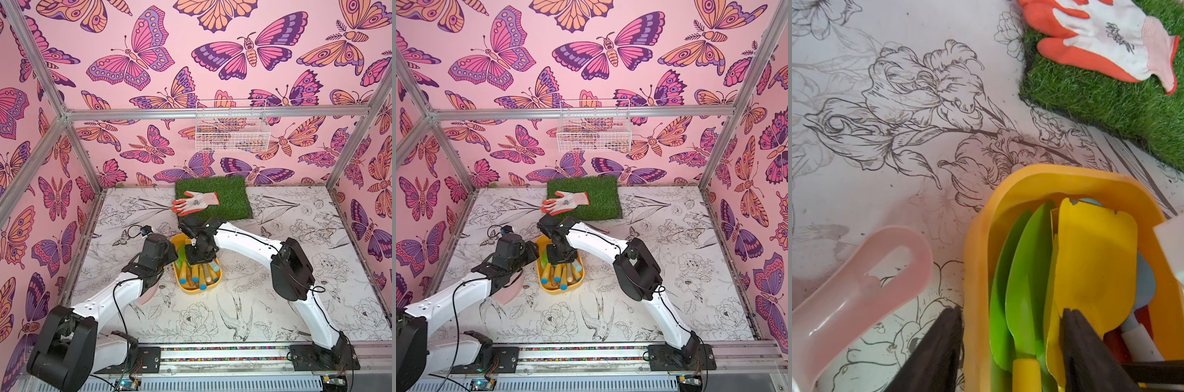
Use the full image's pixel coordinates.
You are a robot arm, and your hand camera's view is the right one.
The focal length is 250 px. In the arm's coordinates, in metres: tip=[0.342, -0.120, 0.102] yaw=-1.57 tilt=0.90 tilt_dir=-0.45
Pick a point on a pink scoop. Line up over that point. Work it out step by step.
Pink scoop: at (833, 301)
Where the gripper would land: (952, 299)
Gap right in the image: about -0.065 m
Gap up in the image: about 0.005 m
Image right, in the arm's axes = (cos(yaw), sin(yaw)) = (cos(-1.57), sin(-1.57)) = (0.001, -1.000)
Image up, in the arm's axes = (-sin(yaw), cos(yaw)) = (1.000, 0.001)
Move = gap right * image right + gap up * image up = -0.065 * (0.001, -1.000) + 0.005 * (1.000, 0.001) = (0.005, 0.065) m
New position = tip + move = (0.342, -0.120) + (0.005, 0.065) = (0.347, -0.055) m
Distance to move = sqrt(0.005^2 + 0.065^2) = 0.065 m
Lined up to begin with (within 0.02 m)? 0.065 >= 0.02, so no
